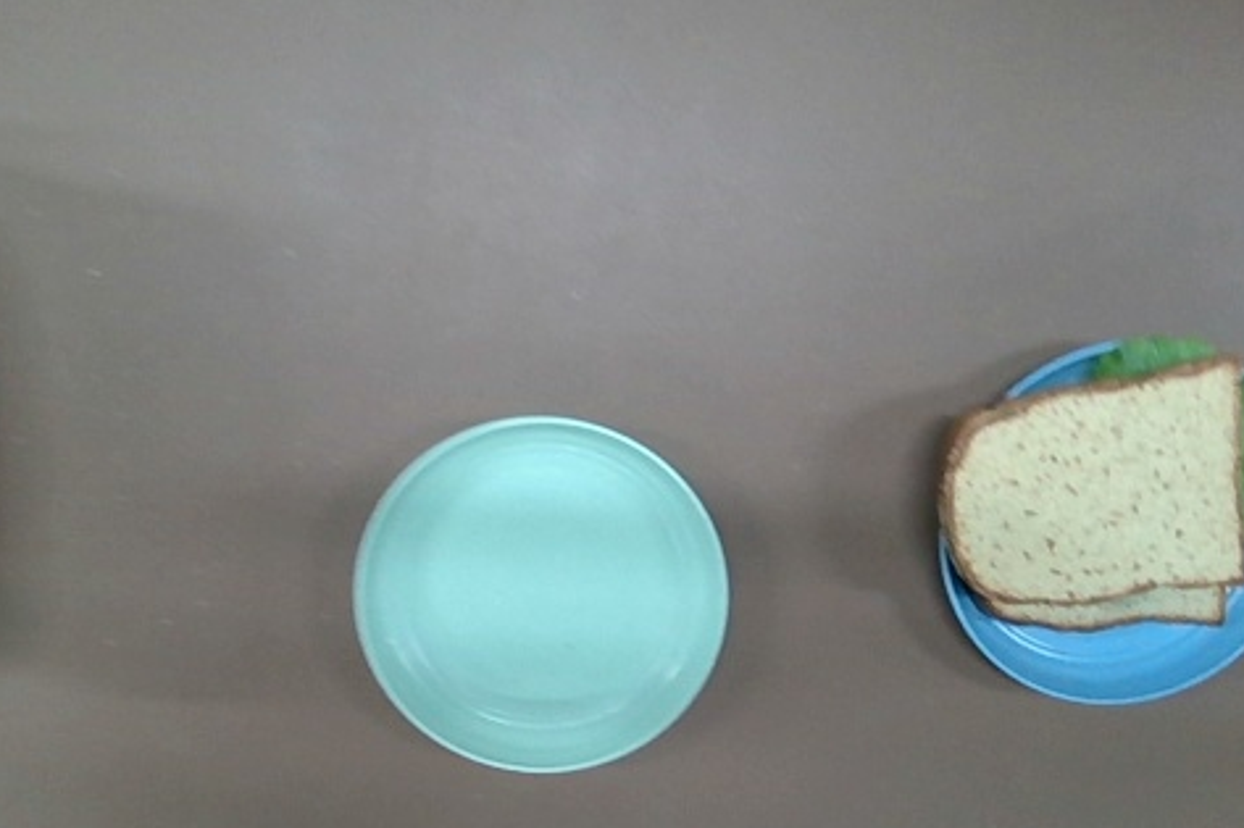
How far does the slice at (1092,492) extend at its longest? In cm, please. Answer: Approximately 15.5 cm.
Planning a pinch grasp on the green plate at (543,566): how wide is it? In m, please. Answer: Close to 0.200 m.
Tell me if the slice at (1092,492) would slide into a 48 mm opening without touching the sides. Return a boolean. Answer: false
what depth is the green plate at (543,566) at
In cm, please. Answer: Around 56.3 cm.
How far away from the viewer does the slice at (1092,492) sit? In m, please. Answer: About 0.508 m.
